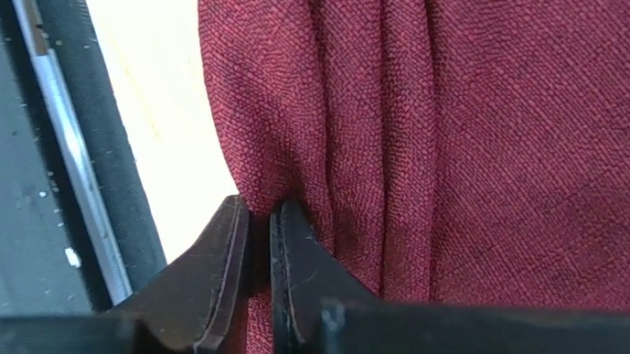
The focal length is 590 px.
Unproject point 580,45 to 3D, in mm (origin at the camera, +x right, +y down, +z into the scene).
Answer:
(54, -27, 125)

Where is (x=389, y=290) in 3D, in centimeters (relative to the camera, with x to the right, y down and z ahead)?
(1.8, 2.7, 14.8)

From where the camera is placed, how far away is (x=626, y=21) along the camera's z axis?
121mm

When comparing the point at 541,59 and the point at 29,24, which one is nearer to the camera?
the point at 541,59

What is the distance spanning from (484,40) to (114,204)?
0.146 meters

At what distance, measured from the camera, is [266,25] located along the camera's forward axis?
4.91 inches

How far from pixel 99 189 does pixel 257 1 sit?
0.123 metres

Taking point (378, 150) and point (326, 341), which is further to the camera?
point (378, 150)

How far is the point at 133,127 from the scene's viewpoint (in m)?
0.179

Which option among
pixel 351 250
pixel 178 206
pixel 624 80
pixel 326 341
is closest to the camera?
pixel 326 341

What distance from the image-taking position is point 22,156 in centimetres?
20.1

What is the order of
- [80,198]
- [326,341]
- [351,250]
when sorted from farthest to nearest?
[80,198], [351,250], [326,341]

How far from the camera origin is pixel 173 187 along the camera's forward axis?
0.180 meters

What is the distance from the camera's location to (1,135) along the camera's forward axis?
0.201 meters

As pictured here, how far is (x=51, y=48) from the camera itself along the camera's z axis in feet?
0.673

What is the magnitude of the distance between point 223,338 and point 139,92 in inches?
4.93

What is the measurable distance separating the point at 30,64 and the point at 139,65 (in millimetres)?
55

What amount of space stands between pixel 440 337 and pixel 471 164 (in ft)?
0.358

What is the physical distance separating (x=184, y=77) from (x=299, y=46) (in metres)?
0.054

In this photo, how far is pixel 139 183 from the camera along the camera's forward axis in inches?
7.83

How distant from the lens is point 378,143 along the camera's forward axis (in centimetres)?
13.6

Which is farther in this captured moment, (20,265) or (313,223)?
(20,265)

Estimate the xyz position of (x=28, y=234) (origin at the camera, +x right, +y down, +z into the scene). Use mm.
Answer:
(-106, 21, 210)
